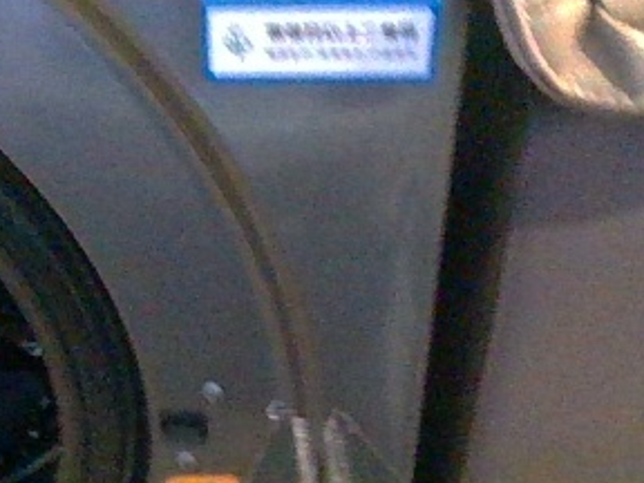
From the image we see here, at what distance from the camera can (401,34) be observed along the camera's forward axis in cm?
24.8

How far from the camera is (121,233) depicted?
28.6 cm

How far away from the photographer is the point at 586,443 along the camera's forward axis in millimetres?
369

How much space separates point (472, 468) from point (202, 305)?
149mm

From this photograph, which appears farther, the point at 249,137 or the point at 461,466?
the point at 461,466

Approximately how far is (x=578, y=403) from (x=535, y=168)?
10.5cm

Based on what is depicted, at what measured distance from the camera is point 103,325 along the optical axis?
31.6 centimetres

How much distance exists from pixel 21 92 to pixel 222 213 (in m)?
0.072

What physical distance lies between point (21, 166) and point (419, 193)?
12.4 centimetres

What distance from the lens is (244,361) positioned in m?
0.318

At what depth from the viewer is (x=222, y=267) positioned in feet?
0.963

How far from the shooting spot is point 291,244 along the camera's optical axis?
28.8 centimetres

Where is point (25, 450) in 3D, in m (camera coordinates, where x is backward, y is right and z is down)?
(-0.492, -0.169, 0.119)

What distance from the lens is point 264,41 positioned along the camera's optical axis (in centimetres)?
24.7

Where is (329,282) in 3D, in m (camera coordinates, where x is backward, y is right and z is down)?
(-0.297, 0.002, 0.014)

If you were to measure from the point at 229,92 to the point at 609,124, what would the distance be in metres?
0.124

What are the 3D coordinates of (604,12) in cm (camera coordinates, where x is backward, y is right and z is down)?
(-24.5, 7.4, -6.1)

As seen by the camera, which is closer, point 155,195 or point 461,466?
point 155,195

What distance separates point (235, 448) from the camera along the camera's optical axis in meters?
0.343

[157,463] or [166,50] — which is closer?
[166,50]

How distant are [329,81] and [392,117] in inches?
0.86
